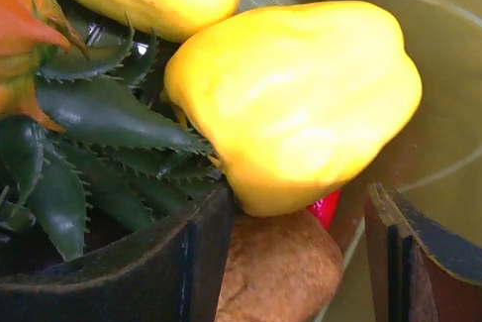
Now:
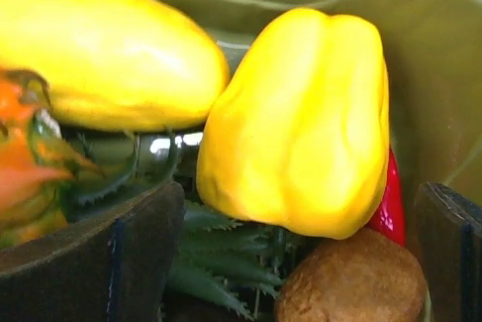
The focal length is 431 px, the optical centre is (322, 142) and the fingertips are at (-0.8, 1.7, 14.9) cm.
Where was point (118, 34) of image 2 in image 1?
out of view
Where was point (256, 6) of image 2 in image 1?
out of view
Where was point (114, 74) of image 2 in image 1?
out of view
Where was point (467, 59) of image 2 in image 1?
[467, 96]
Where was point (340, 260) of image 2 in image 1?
[279, 233]
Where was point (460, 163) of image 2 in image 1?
[412, 181]
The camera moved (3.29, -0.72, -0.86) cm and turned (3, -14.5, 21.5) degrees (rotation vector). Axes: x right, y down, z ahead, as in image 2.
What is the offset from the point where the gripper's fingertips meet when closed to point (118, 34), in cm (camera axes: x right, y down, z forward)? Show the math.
Same point in image 1: out of view, so can't triangulate
Depth by eye ≈ 15.1 cm
Right of the camera = (x − centre x) × depth ÷ focal length = (118 − 322) × 15.1 ÷ 431 = -7.1 cm
Down from the camera = (y − centre y) × depth ÷ focal length = (34 − 142) × 15.1 ÷ 431 = -3.8 cm
Offset = (right, down, depth) − fingertips = (-7.1, -3.8, 15.1) − (-0.8, 1.7, 14.9) = (-6.3, -5.5, 0.2) cm
Would closing now pinch that exact spot? no
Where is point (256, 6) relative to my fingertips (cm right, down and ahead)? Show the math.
Same point in image 1: out of view, so can't triangulate
Depth by eye ≈ 18.7 cm
Right of the camera = (x − centre x) × depth ÷ focal length = (256 − 322) × 18.7 ÷ 431 = -2.9 cm
Down from the camera = (y − centre y) × depth ÷ focal length = (6 − 142) × 18.7 ÷ 431 = -5.9 cm
Offset = (right, down, depth) − fingertips = (-2.9, -5.9, 18.7) − (-0.8, 1.7, 14.9) = (-2.1, -7.6, 3.8) cm
Would closing now pinch that exact spot? no
